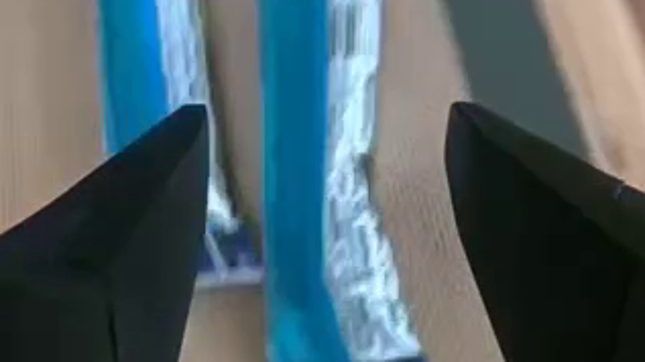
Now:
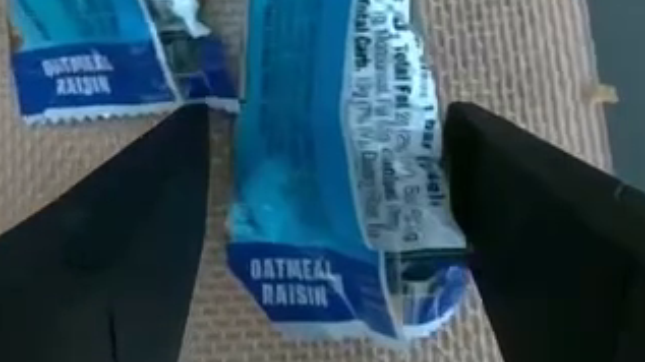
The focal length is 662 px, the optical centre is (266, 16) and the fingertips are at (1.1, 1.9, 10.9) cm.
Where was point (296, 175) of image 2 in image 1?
[305, 319]
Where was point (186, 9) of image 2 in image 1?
[224, 214]
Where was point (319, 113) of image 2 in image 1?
[312, 275]
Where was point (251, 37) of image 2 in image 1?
[267, 229]
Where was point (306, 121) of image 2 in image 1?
[305, 281]
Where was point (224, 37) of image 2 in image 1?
[252, 226]
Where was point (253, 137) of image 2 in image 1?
[275, 296]
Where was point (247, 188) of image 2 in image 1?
[275, 331]
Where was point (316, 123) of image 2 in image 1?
[312, 282]
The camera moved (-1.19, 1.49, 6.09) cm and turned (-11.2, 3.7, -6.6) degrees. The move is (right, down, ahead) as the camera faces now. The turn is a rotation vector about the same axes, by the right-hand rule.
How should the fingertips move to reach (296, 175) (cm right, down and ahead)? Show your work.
Same point in image 1: (305, 319)
Lens distortion: small
Corrected for the turn = (305, 319) rotated by (11.2, -3.7, 6.6) degrees = (235, 174)
Parallax in x = 235 − 296 = -61 px
Pixels from centre = 235 − 266 = -31 px
Depth = (focal length × move right − pixels from centre × move ahead) ÷ parallax = (662 × (-1.19) − (-31) × 6.09) ÷ (-61) = (-787.78 − (-188.79)) ÷ (-61) = -598.99 ÷ (-61) = 9.8 cm
Right of the camera = (x − centre x) × depth ÷ focal length = (296 − 266) × 9.8 ÷ 662 = 0.4 cm
Down from the camera = (y − centre y) × depth ÷ focal length = (175 − 16) × 9.8 ÷ 662 = 2.4 cm
From the fingertips = (right, down, depth) − fingertips = (0.4, 2.4, 9.8) − (1.1, 1.9, 10.9) = (-0.7, 0.5, -1.1) cm
Is that point where the fingertips would close? yes
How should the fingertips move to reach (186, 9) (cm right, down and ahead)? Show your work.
Same point in image 1: (224, 214)
Lens distortion: small
Corrected for the turn = (224, 214) rotated by (11.2, -3.7, 6.6) degrees = (169, 72)
Parallax in y = 72 − 9 = 63 px
Pixels from centre = 72 − 16 = 56 px
Depth = (focal length × move down − pixels from centre × move ahead) ÷ parallax = (662 × 1.49 − 56 × 6.09) ÷ 63 = (986.38 − 341.04) ÷ 63 = 645.34 ÷ 63 = 10.2 cm
Right of the camera = (x − centre x) × depth ÷ focal length = (186 − 266) × 10.2 ÷ 662 = -1.2 cm
Down from the camera = (y − centre y) × depth ÷ focal length = (9 − 16) × 10.2 ÷ 662 = -0.1 cm
From the fingertips = (right, down, depth) − fingertips = (-1.2, -0.1, 10.2) − (1.1, 1.9, 10.9) = (-2.3, -2.0, -0.7) cm
Is that point where the fingertips would close? no
